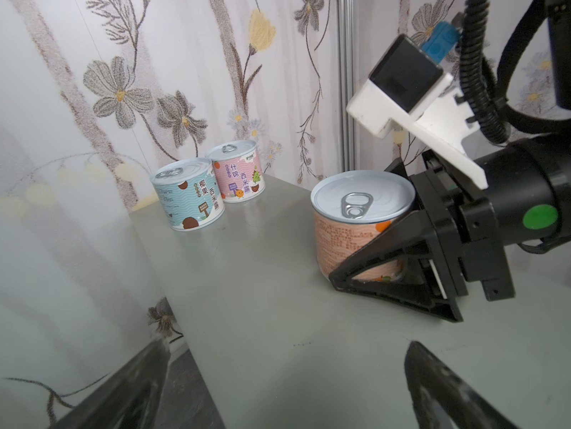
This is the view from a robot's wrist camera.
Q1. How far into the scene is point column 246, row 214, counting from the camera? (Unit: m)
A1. 0.308

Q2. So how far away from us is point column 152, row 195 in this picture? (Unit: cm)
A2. 47.8

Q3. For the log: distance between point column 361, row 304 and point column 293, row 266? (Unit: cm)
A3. 6.7

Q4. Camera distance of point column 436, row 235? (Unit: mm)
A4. 124

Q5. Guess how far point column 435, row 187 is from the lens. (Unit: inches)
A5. 5.9

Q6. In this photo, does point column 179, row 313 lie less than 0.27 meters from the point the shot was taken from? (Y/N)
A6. Y.

